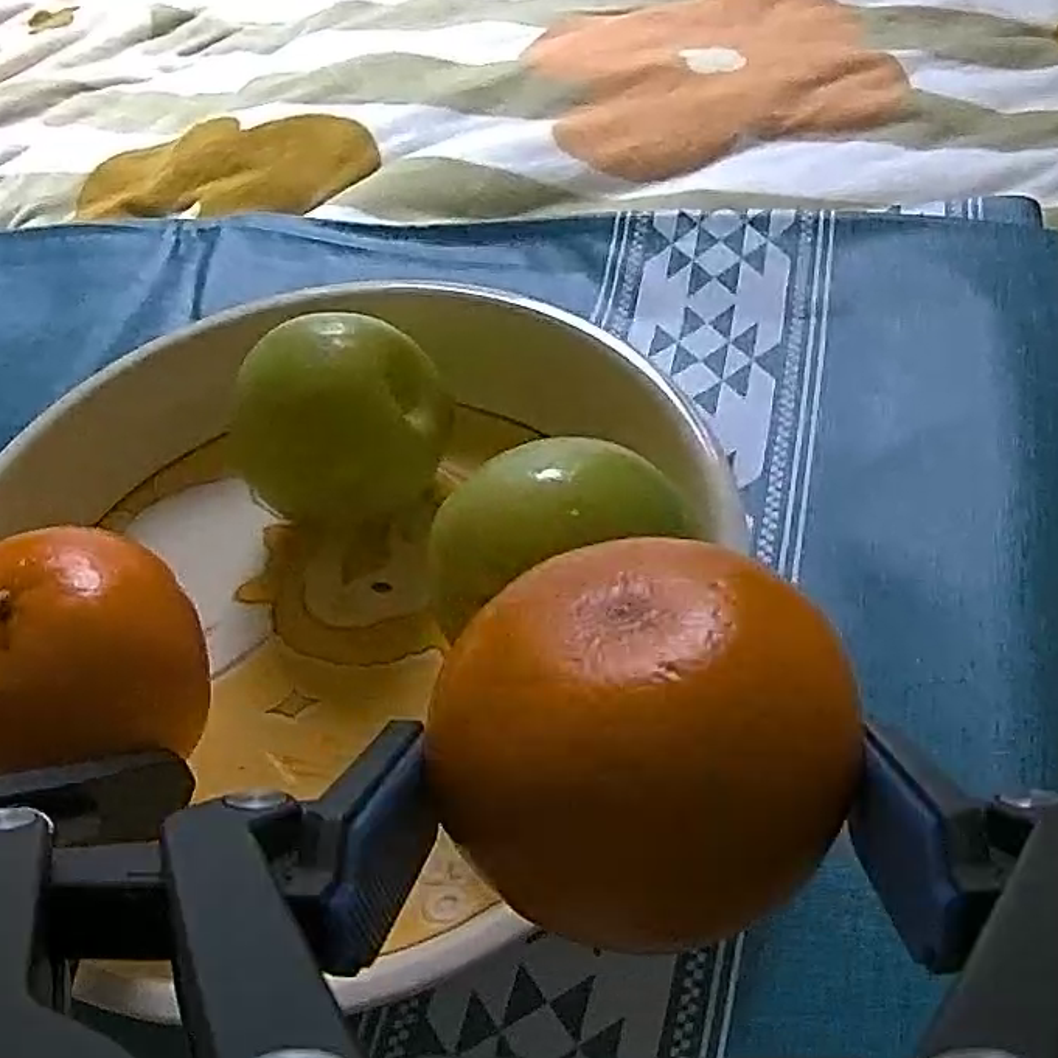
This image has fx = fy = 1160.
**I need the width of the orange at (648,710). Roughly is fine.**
48 millimetres

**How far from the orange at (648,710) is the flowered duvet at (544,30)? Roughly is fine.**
841 millimetres

